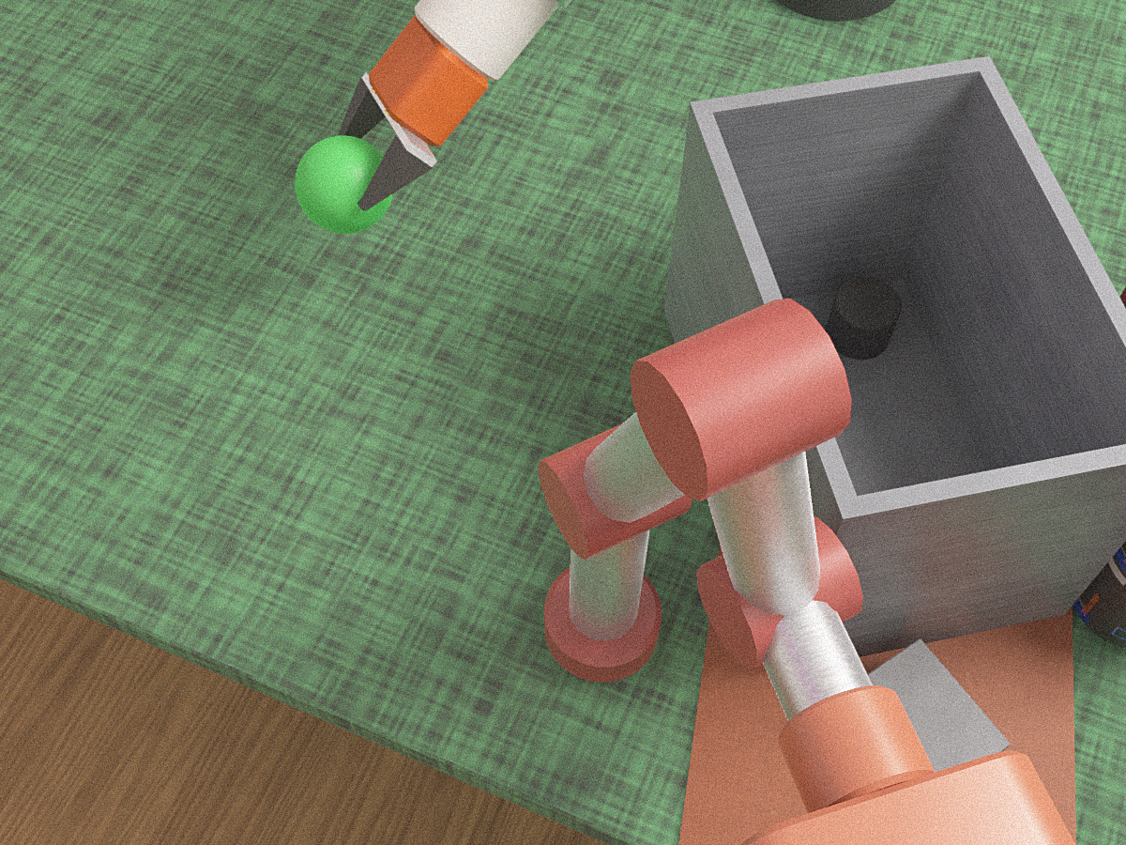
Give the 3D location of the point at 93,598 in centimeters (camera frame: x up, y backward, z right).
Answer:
(-11.8, -89.9, -31.6)

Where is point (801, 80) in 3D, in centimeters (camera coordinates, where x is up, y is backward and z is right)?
(29.7, -115.8, 20.7)

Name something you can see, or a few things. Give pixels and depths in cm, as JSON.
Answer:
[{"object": "ball", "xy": [339, 184], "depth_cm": 88.8}]

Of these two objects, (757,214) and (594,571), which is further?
(757,214)

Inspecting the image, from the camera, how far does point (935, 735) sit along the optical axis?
812mm

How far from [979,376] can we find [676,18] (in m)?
0.462

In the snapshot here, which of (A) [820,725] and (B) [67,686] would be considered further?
(B) [67,686]

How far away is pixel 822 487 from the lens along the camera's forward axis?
71.0cm

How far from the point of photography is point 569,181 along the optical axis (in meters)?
1.095

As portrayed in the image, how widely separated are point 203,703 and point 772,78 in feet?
2.968

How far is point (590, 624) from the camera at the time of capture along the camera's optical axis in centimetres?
83.1

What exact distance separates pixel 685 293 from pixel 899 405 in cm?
18.2

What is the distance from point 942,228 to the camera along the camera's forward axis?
95.1cm

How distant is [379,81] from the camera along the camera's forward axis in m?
0.893

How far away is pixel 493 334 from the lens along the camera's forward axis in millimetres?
1015

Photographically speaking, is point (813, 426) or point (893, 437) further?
point (893, 437)

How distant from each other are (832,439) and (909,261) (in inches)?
14.09

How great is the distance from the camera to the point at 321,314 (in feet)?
3.357
